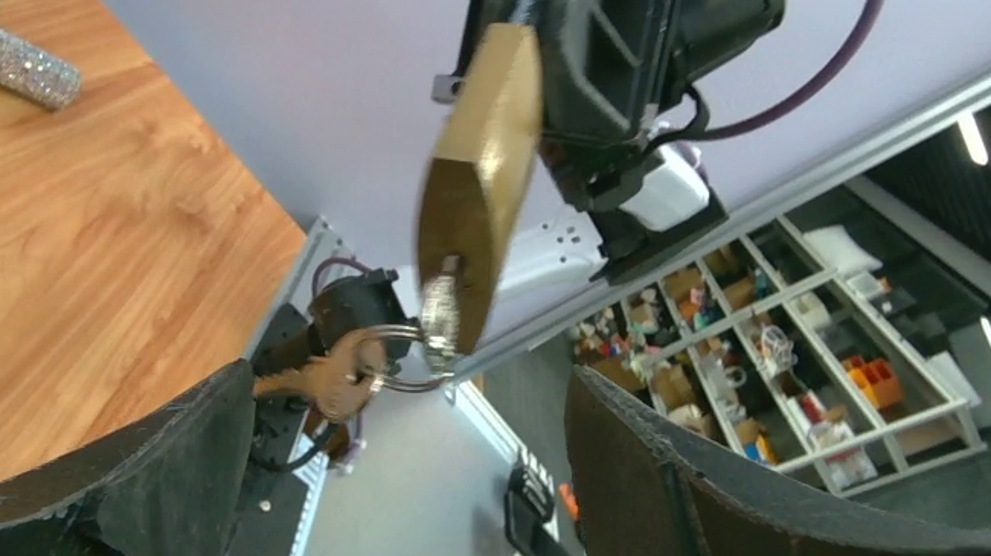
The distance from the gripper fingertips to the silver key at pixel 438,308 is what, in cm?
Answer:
2.0
